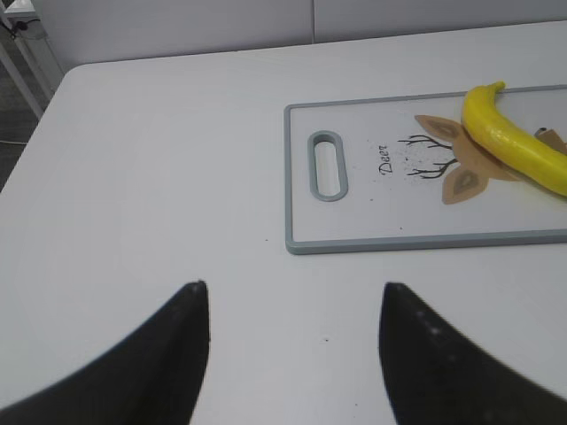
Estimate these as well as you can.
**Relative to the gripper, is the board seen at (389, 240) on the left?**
No

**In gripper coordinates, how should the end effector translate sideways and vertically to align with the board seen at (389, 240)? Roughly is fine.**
Right 9 centimetres, down 11 centimetres

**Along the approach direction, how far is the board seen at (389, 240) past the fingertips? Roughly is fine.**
27 centimetres

